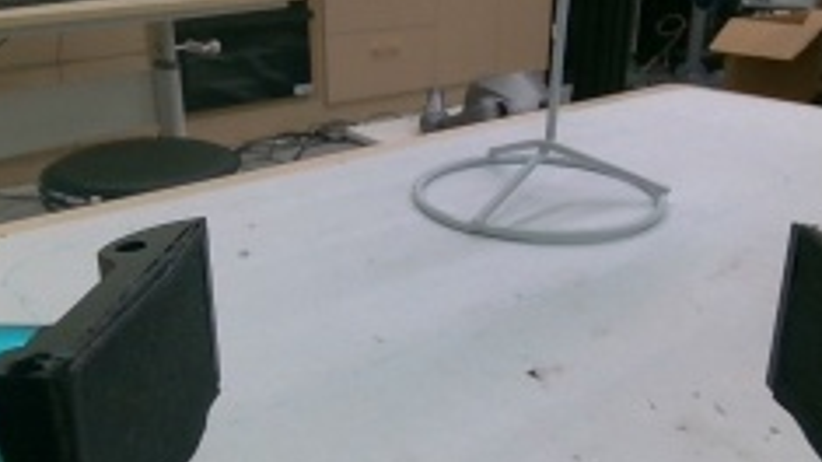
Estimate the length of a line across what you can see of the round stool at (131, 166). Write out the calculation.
Real size ≈ 29.6 cm
Edge pixels: (41, 185), (226, 148)
Apparent size = sqrt((226 - 41)^2 + (185 - 148)^2) = 189 px
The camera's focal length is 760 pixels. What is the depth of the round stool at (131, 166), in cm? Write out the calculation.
Depth = focal length * real size / apparent size = 760 * 29.6 / 189 = 119.0 cm
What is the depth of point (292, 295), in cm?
30.5
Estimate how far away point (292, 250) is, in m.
0.347
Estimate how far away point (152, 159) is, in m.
1.235
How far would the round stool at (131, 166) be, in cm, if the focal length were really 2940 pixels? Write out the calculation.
Depth = focal length * real size / apparent size = 2940 * 29.6 / 189 = 460.4 cm
